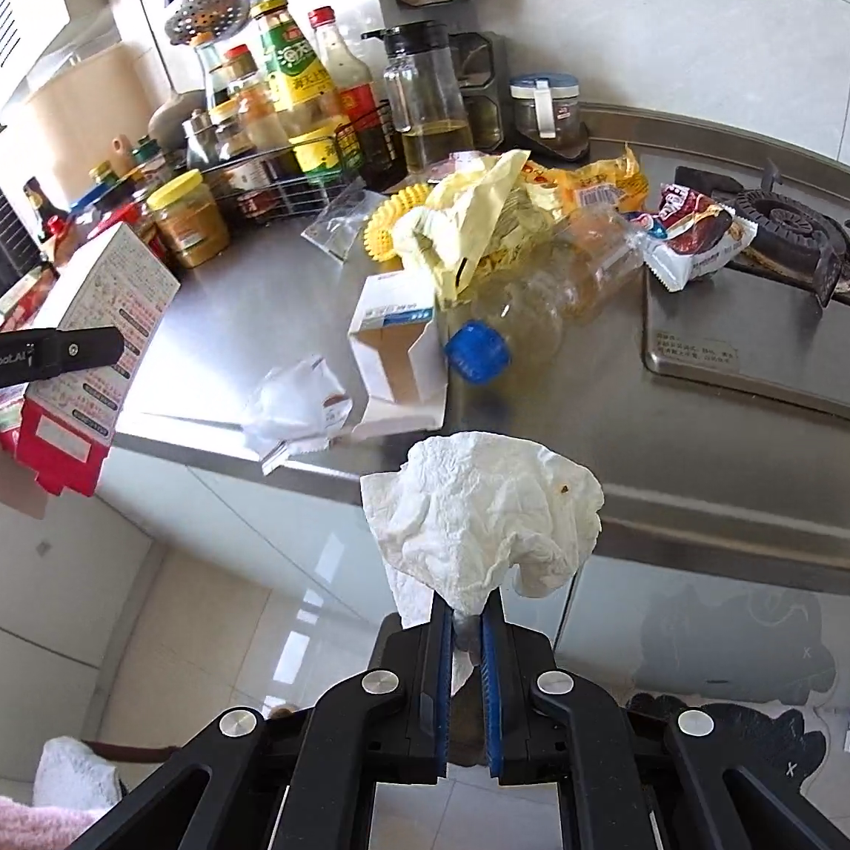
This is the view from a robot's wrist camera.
(1) Can the hand, opened 0.6 inches, get around the blue cap near (478,353)? Format: JSON
Solution: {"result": false}
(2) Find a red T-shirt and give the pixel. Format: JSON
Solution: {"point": null}
(3) Give the pixel coordinates of a crumpled white paper towel. Format: JSON
Solution: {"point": [484, 516]}
